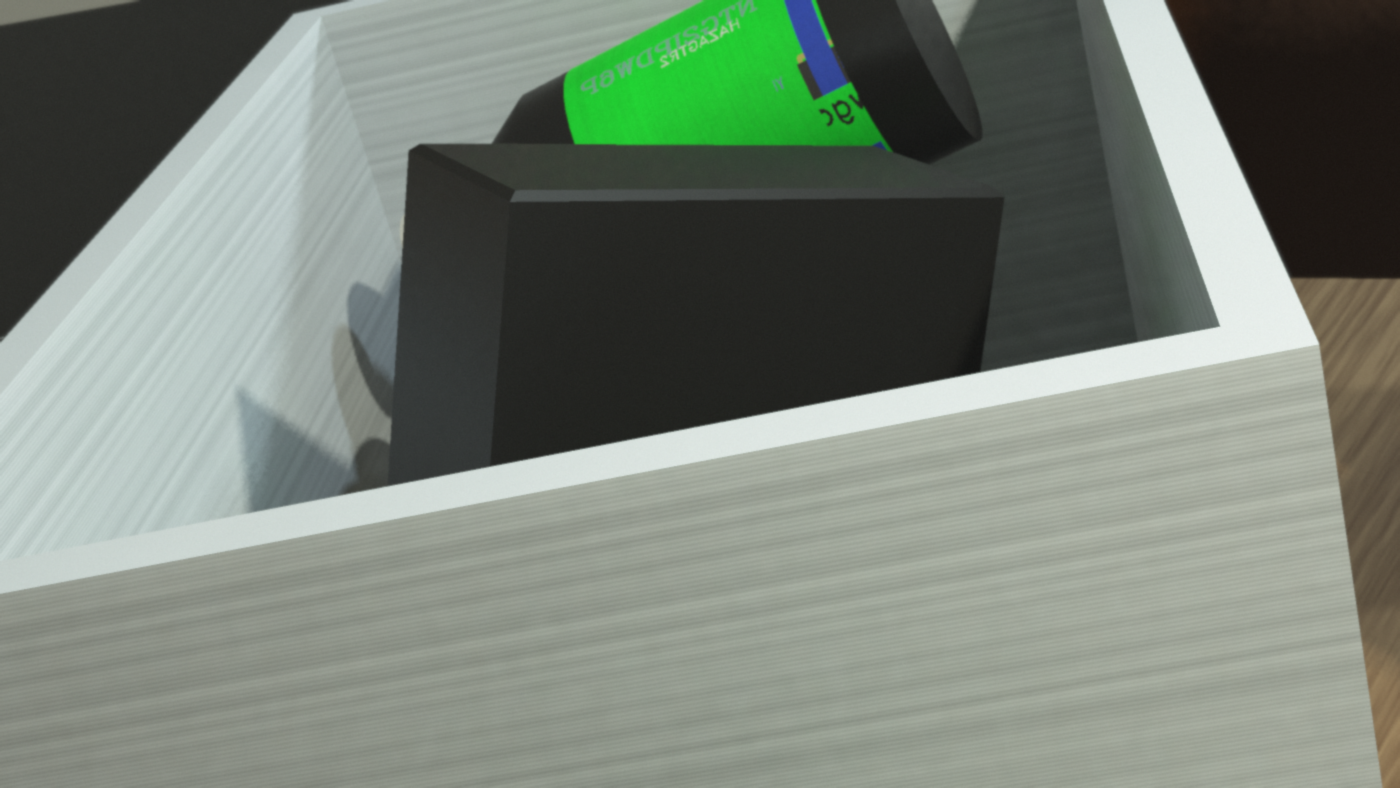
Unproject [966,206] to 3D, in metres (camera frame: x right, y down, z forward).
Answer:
(0.046, -0.032, 0.375)

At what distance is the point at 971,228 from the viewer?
37.7 cm

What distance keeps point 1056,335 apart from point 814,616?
30.9 cm

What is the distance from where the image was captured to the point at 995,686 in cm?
26.9

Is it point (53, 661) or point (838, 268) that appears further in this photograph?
point (838, 268)

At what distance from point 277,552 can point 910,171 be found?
15.9cm

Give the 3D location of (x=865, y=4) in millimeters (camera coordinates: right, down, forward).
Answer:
(33, -77, 435)

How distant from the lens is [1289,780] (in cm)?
27.2

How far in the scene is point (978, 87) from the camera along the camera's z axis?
536 millimetres

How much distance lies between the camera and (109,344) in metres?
0.385

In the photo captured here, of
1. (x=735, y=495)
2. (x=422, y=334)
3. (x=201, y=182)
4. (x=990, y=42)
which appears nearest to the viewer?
(x=735, y=495)

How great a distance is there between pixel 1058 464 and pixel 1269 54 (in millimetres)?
1568

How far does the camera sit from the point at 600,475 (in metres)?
0.262

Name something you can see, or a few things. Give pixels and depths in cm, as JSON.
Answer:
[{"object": "block", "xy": [670, 290], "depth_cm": 35.1}]

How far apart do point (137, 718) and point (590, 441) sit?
9.6 cm

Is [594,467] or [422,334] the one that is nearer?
[594,467]

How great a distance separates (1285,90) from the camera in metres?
1.752

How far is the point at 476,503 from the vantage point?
0.864 feet
